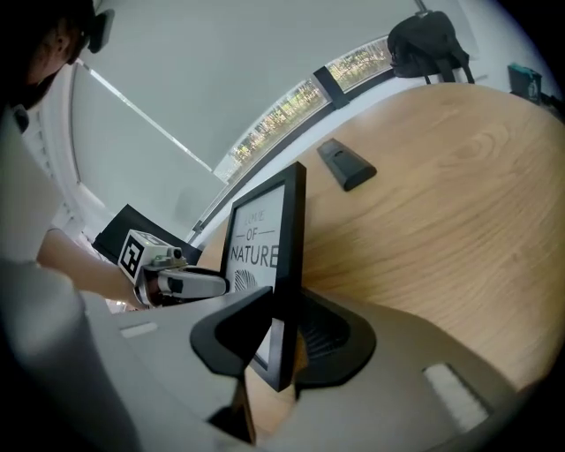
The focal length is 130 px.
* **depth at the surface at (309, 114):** 26.2 inches.
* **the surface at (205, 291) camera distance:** 6.3 inches.
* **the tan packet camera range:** Not visible.
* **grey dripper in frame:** No.
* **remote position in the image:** (345, 164)
